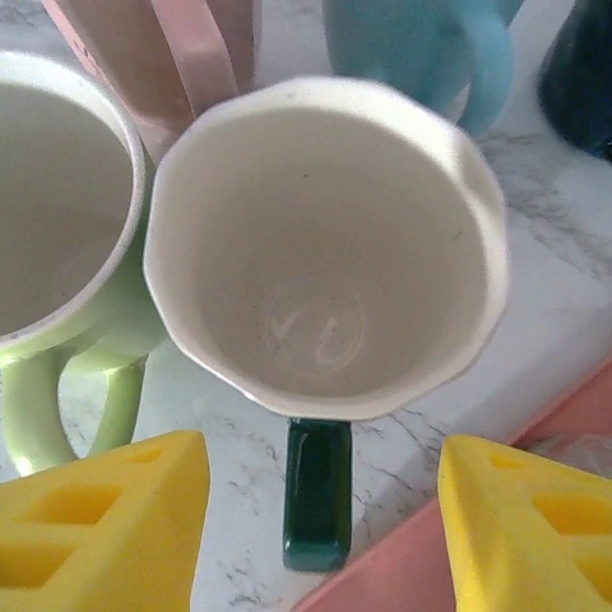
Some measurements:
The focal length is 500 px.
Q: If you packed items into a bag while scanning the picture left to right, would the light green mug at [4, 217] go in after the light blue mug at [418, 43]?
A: No.
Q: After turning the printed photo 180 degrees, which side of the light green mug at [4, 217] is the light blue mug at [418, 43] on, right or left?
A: Left.
